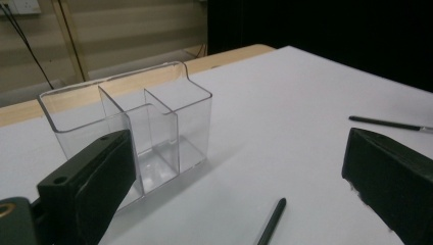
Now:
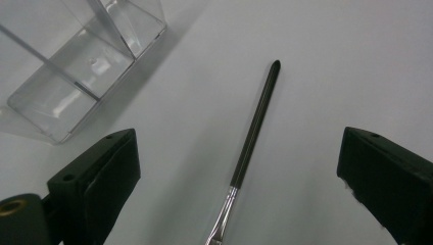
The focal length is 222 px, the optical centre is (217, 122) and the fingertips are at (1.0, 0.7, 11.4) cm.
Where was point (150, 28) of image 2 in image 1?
[194, 157]
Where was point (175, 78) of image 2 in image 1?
[203, 194]
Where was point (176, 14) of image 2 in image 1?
[215, 153]
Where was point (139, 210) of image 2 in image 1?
out of view
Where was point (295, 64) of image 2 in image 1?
[299, 206]
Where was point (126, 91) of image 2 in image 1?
[164, 194]
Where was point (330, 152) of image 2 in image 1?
out of view
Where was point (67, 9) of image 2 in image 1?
[149, 133]
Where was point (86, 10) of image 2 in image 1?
[162, 136]
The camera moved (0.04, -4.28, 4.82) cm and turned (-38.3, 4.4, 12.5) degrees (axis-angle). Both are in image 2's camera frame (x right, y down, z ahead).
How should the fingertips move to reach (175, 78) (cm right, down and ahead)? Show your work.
Same point in image 1: (203, 194)
Lens distortion: small
With the camera's turn undone = (203, 194) rotated by (38.3, -4.4, -12.5) degrees = (184, 44)
Disparity in y = 44 − 78 = -34 px
Pixels from centre = 44 − 122 = -78 px
Depth = (focal length × move down − pixels from centre × move ahead) ÷ disparity = (222 × (-4.28) − (-78) × 4.82) ÷ (-34) = (-950.16 − (-375.96)) ÷ (-34) = -574.2 ÷ (-34) = 16.9 cm
Right of the camera = (x − centre x) × depth ÷ focal length = (175 − 217) × 16.9 ÷ 222 = -3.2 cm
Down from the camera = (y − centre y) × depth ÷ focal length = (78 − 122) × 16.9 ÷ 222 = -3.3 cm
Offset = (right, down, depth) − fingertips = (-3.2, -3.3, 16.9) − (1.0, 0.7, 11.4) = (-4.2, -4.0, 5.5) cm
Would the fingertips close on that exact spot? no
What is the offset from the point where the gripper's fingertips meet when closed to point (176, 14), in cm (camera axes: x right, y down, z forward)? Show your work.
Same point in image 1: (215, 153)
Lens distortion: small
With the camera's turn undone = (215, 153) rotated by (38.3, -4.4, -12.5) degrees = (185, -5)
Disparity in y = -5 − 14 = -19 px
Pixels from centre = -5 − 122 = -127 px
Depth = (focal length × move down − pixels from centre × move ahead) ÷ disparity = (222 × (-4.28) − (-127) × 4.82) ÷ (-19) = (-950.16 − (-612.14)) ÷ (-19) = -338.02 ÷ (-19) = 17.8 cm
Right of the camera = (x − centre x) × depth ÷ focal length = (176 − 217) × 17.8 ÷ 222 = -3.3 cm
Down from the camera = (y − centre y) × depth ÷ focal length = (14 − 122) × 17.8 ÷ 222 = -8.7 cm
Offset = (right, down, depth) − fingertips = (-3.3, -8.7, 17.8) − (1.0, 0.7, 11.4) = (-4.3, -9.4, 6.4) cm
Would the fingertips close on that exact spot? no
